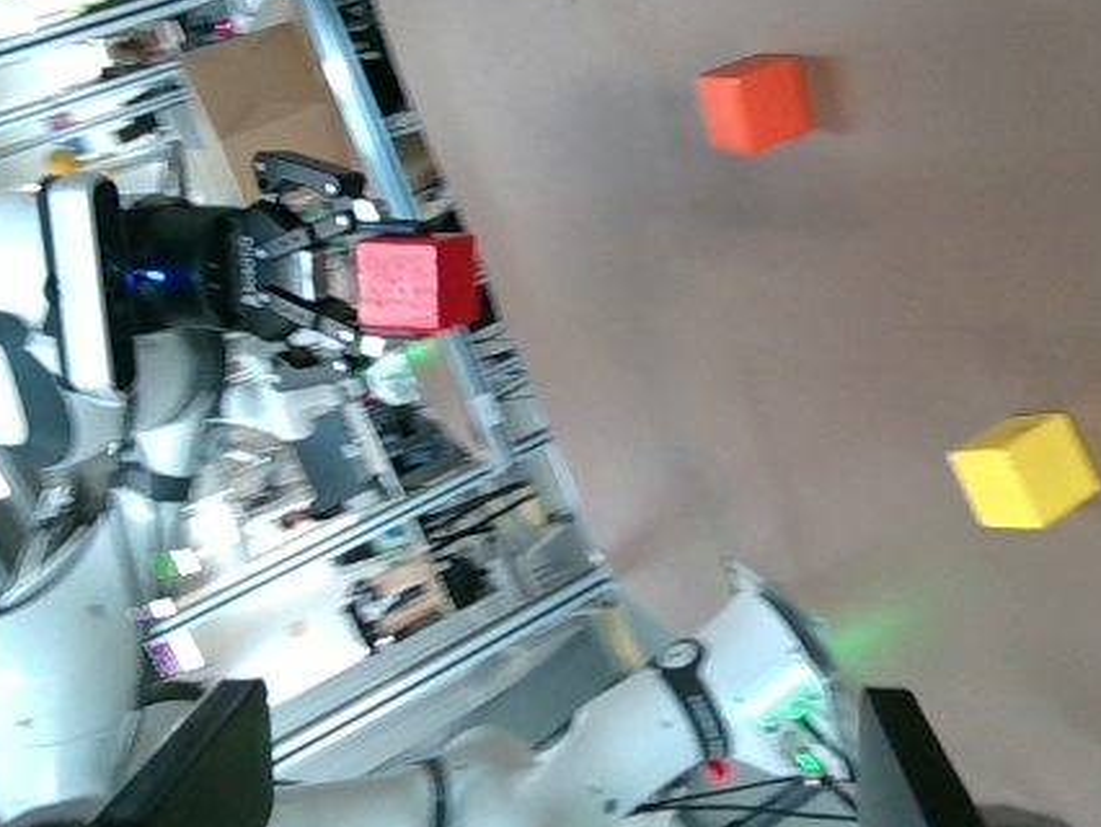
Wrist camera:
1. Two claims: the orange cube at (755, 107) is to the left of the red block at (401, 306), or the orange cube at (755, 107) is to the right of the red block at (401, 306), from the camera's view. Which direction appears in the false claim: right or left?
left
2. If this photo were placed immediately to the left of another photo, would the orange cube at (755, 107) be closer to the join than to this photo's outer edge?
yes
